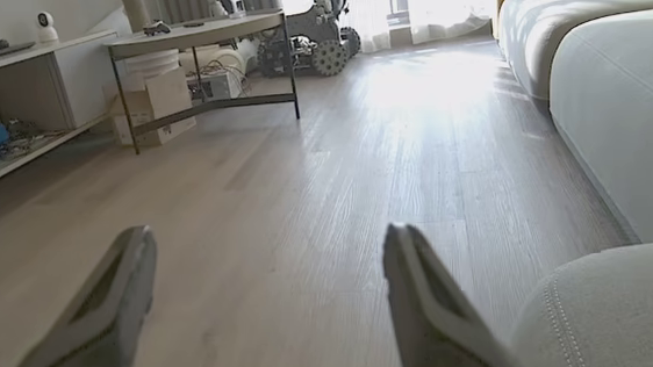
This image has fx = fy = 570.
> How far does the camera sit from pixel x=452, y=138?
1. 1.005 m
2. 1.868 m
2
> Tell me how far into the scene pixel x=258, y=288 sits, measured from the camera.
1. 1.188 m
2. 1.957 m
1
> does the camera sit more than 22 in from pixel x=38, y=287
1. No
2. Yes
2
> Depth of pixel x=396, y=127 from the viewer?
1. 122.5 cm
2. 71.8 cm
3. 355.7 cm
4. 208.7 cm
4
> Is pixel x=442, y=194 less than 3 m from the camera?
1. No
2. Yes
2
